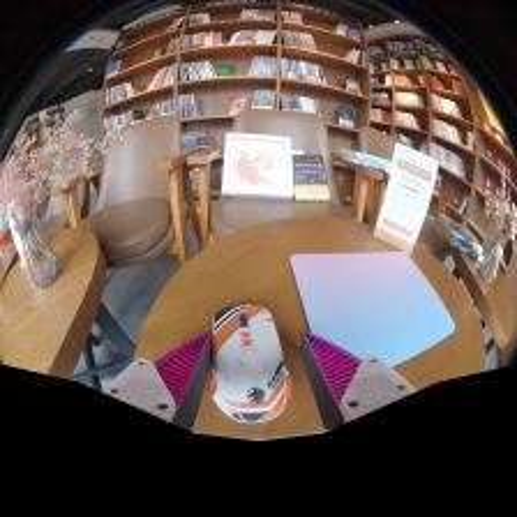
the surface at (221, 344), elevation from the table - 0.049m
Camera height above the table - 0.193m
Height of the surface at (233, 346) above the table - 0.050m
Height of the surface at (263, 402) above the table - 0.036m
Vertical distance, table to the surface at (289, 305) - 0.000m
